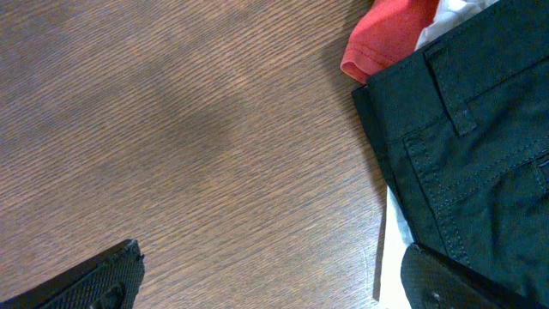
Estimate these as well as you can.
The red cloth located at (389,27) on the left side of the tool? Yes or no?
No
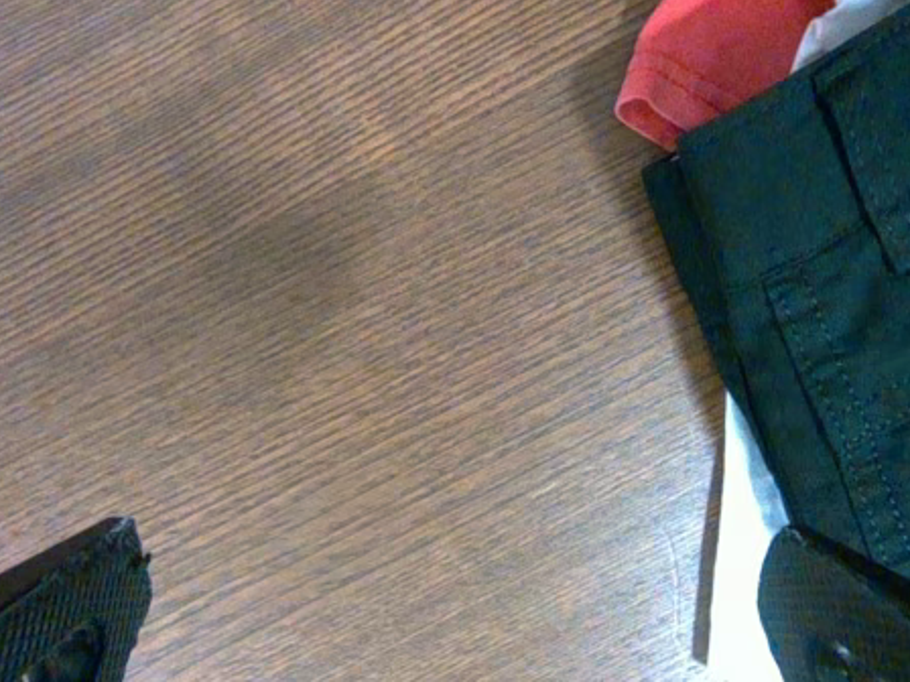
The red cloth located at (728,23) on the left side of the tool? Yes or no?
No
